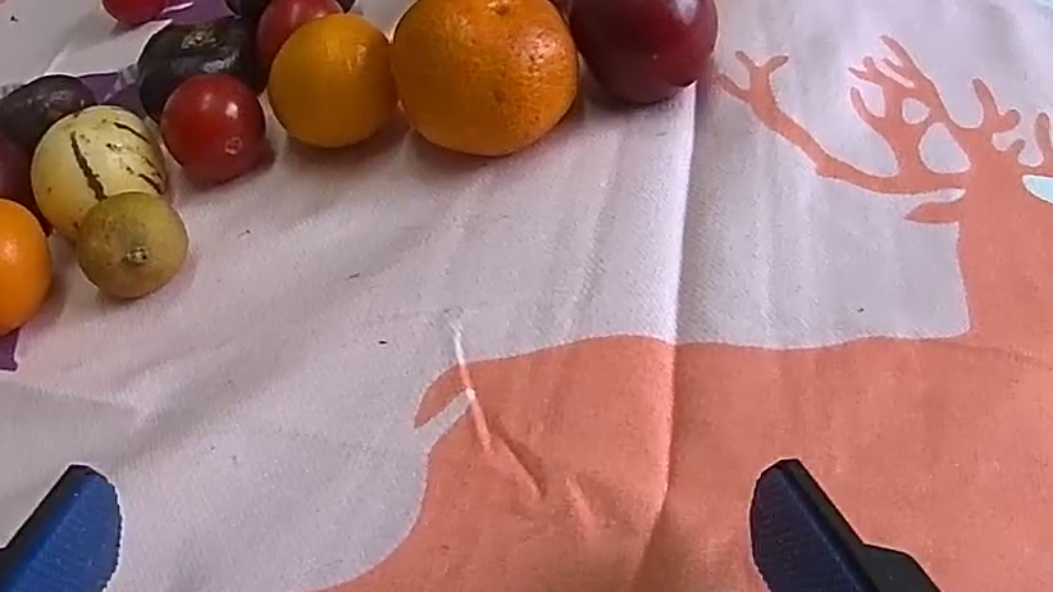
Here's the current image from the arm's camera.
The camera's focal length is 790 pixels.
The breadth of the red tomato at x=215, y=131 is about 1.1 inches.
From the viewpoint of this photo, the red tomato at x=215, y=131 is 8.1 inches away.
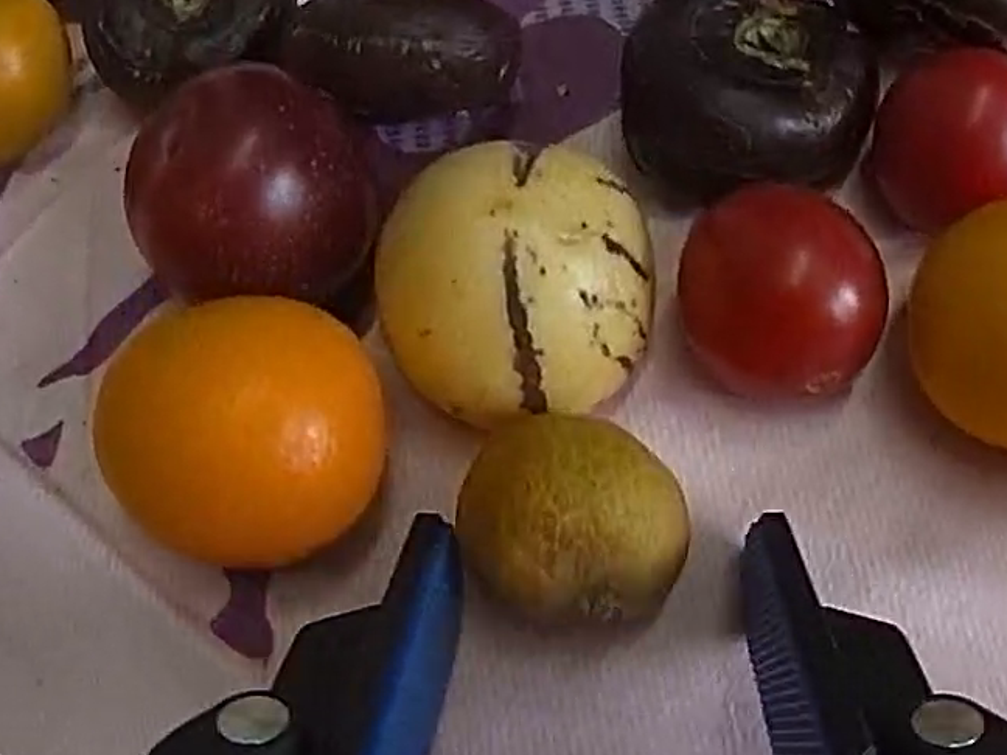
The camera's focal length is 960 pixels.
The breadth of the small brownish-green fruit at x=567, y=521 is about 1.1 inches.
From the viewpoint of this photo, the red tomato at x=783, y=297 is 4.8 inches away.
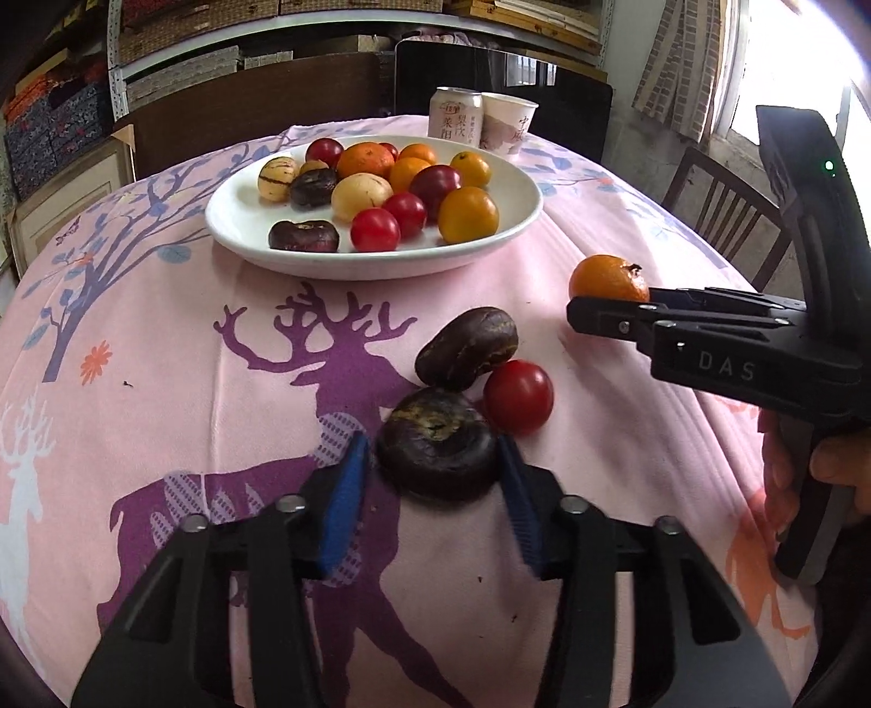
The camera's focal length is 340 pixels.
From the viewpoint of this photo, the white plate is 8.1 inches away.
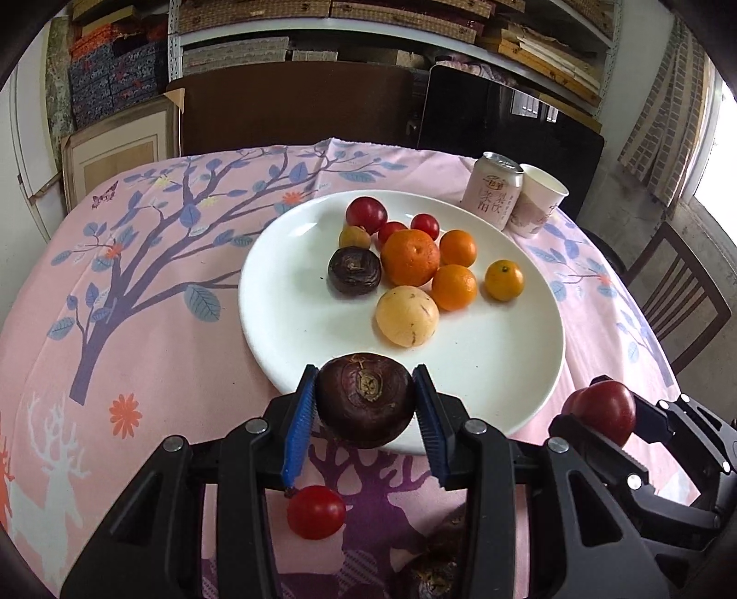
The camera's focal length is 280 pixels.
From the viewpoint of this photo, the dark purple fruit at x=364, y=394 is 4.1 inches away.
